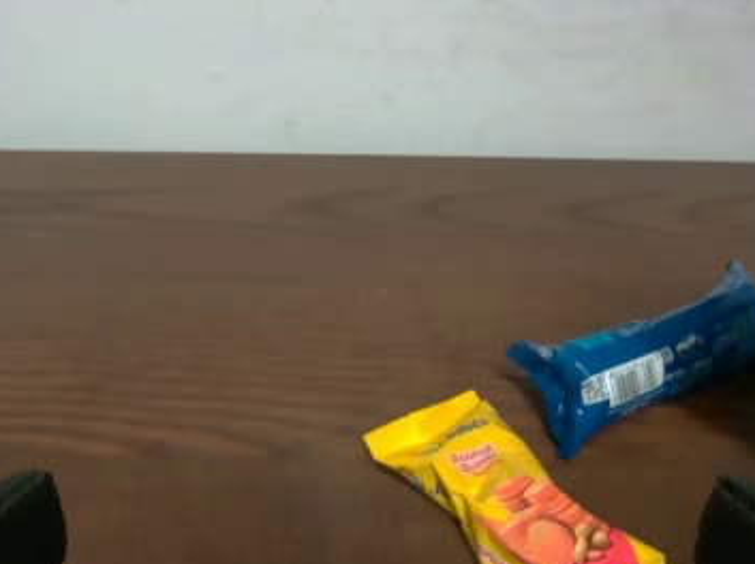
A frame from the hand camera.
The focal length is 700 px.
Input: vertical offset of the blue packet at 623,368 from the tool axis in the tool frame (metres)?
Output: 0.109 metres down
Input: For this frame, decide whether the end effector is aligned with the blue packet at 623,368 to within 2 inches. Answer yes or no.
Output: No
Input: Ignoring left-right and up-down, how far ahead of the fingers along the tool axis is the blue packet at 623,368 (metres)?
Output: 0.192 metres
